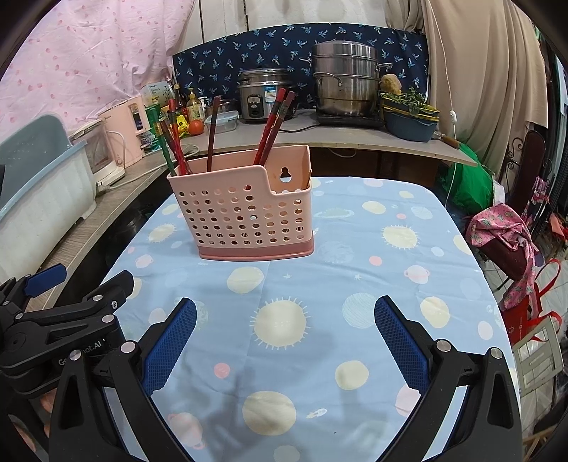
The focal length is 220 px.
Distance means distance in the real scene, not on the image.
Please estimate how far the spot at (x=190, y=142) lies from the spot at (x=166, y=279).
They're about 70.2 cm apart.
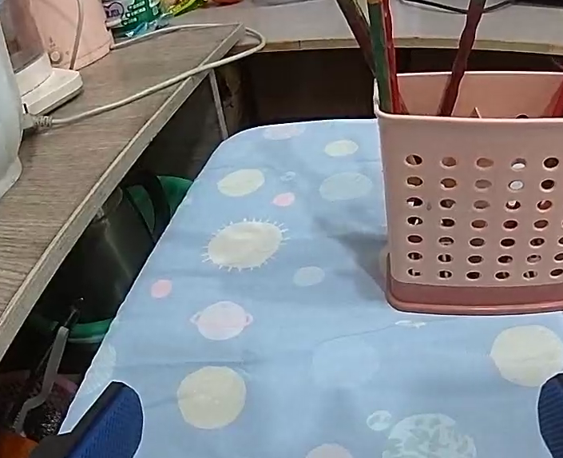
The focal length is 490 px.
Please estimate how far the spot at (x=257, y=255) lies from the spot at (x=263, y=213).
They're about 5.4 cm apart.
